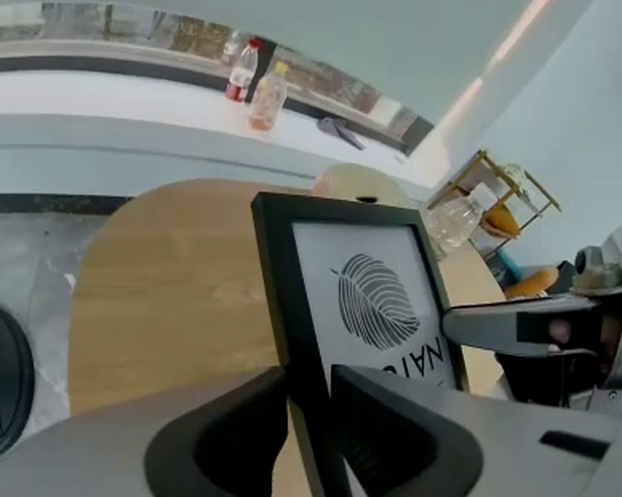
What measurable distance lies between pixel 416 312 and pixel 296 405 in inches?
4.02

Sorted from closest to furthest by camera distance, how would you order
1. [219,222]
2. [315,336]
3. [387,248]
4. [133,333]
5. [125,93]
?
[315,336]
[387,248]
[133,333]
[219,222]
[125,93]

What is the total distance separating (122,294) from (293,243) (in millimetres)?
230

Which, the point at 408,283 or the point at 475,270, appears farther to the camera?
the point at 475,270

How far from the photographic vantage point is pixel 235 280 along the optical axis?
30.2cm

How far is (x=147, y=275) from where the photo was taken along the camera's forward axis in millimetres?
251

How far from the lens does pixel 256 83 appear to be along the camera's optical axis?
30.57 inches

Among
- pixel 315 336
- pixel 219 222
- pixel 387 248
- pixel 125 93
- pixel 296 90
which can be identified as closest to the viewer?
pixel 315 336

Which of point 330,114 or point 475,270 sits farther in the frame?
point 330,114

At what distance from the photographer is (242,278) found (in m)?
0.308

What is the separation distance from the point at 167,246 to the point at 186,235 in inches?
1.25

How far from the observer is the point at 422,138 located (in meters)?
1.332

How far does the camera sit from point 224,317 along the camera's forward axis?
0.876 ft

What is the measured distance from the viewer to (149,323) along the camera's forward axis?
0.727 feet

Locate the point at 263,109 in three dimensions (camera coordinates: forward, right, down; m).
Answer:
(0.659, -0.144, -0.418)

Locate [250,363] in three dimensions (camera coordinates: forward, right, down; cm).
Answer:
(24.9, -6.8, 12.8)

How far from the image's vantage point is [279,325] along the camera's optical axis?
4.32 inches

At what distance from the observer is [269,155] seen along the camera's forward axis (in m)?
0.731

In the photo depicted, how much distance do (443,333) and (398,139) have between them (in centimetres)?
149.7

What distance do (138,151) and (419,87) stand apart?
1.186m

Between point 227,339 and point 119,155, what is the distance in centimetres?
65.7

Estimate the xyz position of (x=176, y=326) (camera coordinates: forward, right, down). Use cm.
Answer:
(23.5, -14.5, 8.5)

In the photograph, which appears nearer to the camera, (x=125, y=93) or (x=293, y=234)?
(x=293, y=234)
